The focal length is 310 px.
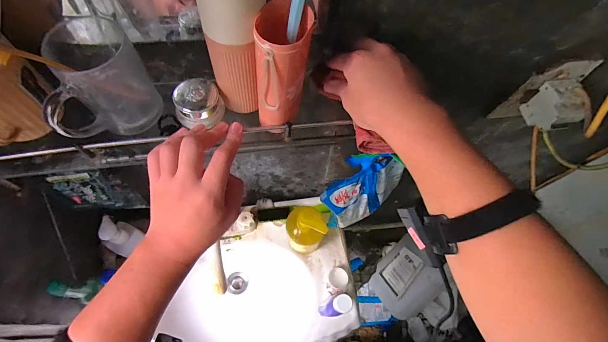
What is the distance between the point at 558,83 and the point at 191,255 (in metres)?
0.645

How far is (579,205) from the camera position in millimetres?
1108

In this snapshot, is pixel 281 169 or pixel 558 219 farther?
pixel 558 219

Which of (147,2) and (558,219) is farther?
(558,219)

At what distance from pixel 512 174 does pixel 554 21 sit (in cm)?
71.0

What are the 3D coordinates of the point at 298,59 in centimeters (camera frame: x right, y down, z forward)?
(-0.6, -11.1, 30.0)

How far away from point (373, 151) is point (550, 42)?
360 mm

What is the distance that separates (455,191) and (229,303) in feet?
2.590

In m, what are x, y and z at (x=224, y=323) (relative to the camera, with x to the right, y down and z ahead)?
(-0.222, 0.422, 0.870)

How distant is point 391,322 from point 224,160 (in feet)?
4.252

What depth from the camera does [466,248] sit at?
257 mm

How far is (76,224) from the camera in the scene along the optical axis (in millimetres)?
594

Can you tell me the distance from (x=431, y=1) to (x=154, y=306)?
0.486 metres

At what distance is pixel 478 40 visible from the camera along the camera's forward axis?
0.454 metres

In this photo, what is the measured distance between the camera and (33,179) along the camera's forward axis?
0.494 metres

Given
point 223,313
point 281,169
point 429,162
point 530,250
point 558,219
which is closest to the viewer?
point 530,250

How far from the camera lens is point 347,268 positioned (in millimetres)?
776

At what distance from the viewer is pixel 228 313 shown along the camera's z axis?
2.870 feet

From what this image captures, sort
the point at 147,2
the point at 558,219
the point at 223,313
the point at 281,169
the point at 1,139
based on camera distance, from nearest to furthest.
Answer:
the point at 1,139 < the point at 147,2 < the point at 281,169 < the point at 223,313 < the point at 558,219

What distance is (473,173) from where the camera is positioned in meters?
0.256

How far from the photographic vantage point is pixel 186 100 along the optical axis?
0.354 meters

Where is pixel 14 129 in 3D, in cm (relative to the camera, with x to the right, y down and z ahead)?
(-31.4, -4.6, 32.8)
